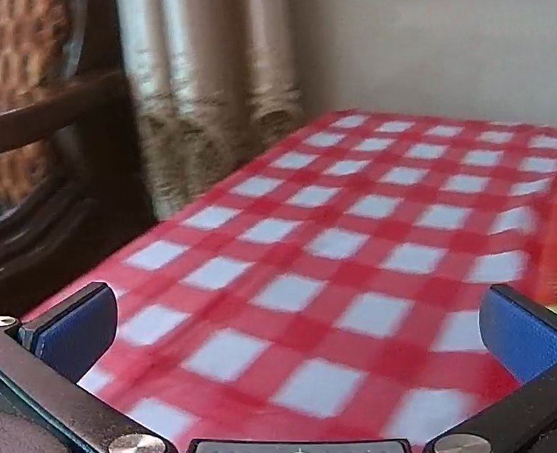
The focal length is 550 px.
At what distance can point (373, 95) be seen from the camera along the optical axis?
2.217 feet

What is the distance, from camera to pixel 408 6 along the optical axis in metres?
0.602

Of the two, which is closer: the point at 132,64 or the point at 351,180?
the point at 351,180

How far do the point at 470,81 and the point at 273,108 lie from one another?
0.242m

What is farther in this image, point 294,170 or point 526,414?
point 294,170

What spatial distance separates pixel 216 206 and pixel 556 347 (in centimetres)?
36.4

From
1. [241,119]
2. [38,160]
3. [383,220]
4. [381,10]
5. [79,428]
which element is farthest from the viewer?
[38,160]

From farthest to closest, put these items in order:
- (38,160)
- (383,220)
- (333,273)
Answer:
(38,160) → (383,220) → (333,273)

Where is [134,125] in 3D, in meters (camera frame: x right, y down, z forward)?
(-0.200, -0.135, 0.741)

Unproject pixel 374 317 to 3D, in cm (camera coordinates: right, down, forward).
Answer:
(5.2, 5.0, 29.8)

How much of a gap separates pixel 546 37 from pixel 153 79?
0.461m

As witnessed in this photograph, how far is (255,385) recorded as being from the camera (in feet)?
0.861

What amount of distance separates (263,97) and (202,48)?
0.333 ft

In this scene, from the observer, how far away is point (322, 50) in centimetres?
68.7

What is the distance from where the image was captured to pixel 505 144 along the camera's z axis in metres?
0.501

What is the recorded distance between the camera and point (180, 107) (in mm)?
638

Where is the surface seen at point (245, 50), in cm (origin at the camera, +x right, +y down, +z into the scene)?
(-4.2, -21.3, 65.4)

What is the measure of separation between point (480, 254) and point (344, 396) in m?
0.145

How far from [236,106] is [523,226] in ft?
1.338

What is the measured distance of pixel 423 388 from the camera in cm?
24.5

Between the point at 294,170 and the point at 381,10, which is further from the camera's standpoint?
the point at 381,10

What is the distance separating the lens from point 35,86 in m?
0.716

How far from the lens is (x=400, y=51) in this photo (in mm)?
633
